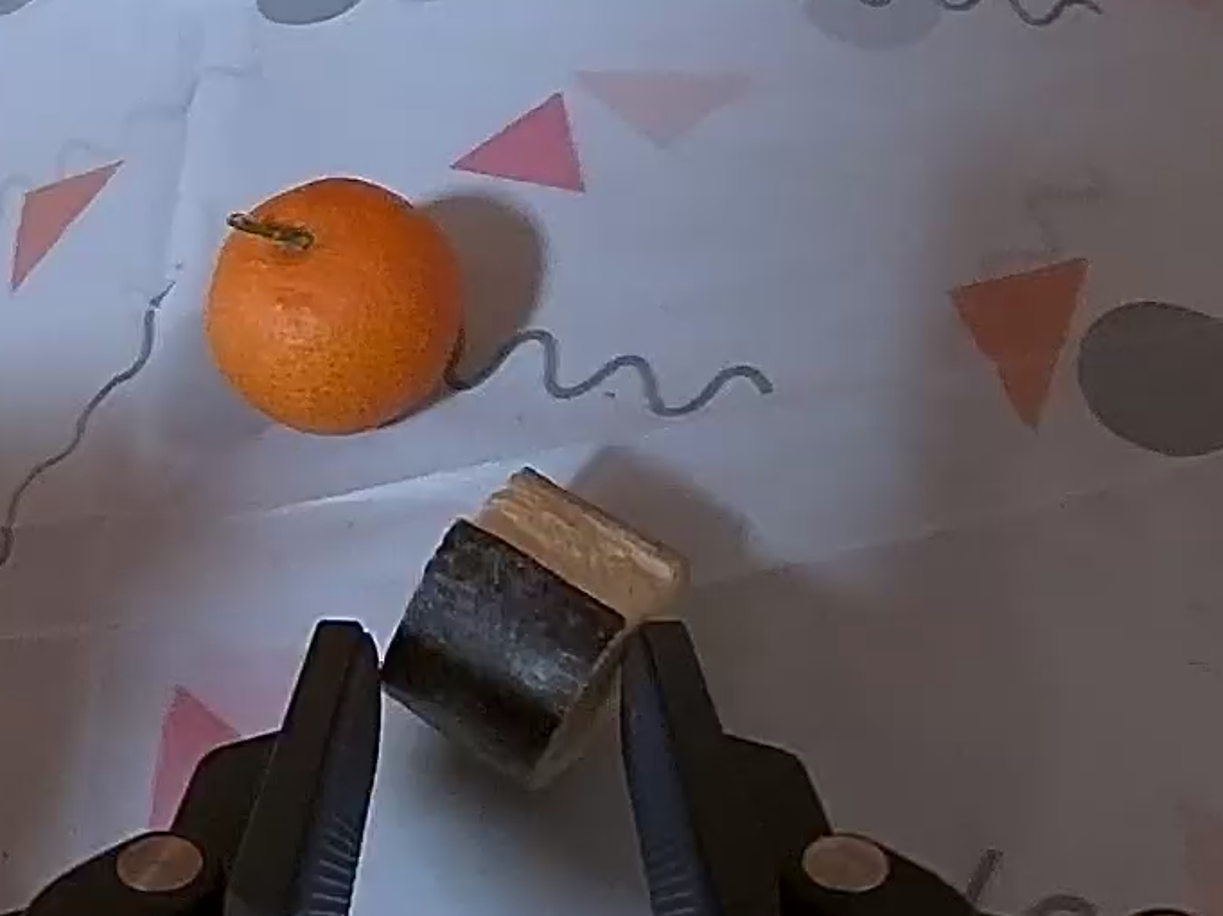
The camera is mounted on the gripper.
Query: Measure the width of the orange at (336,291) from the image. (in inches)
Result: It measures about 1.5 inches.
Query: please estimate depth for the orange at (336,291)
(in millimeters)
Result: Close to 155 millimeters.
